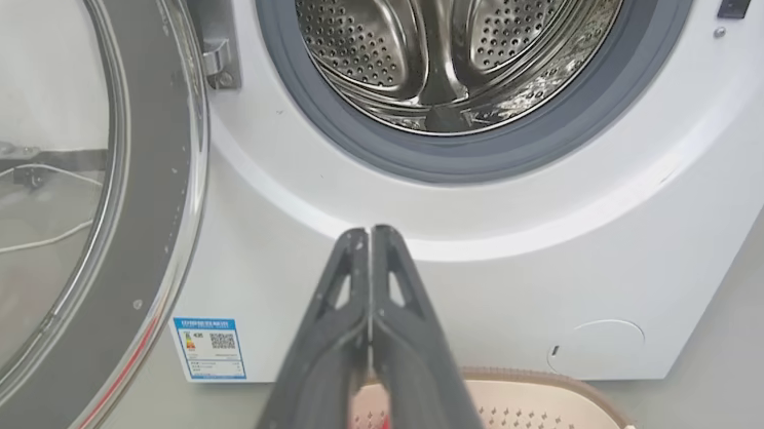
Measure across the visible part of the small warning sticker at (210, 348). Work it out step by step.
True size ~ 6.7 cm
Opposite edges: (182, 348), (239, 348)
Size in pixels = 239 - 182 = 57 px
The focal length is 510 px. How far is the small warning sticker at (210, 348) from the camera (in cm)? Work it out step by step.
Distance = focal length * true size / size in pixels = 510 * 6.7 / 57 = 59.9 cm
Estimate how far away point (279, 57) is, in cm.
41.7
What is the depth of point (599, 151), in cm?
46.9
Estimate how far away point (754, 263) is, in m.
0.883
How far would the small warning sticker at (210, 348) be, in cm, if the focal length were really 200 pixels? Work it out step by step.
Distance = focal length * true size / size in pixels = 200 * 6.7 / 57 = 23.5 cm
